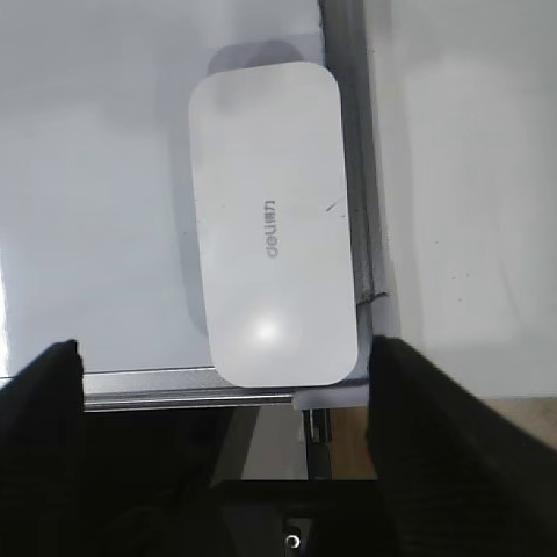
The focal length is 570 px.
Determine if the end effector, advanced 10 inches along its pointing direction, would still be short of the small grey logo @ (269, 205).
no
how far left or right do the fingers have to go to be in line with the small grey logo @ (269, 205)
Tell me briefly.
About 0.9 inches right.
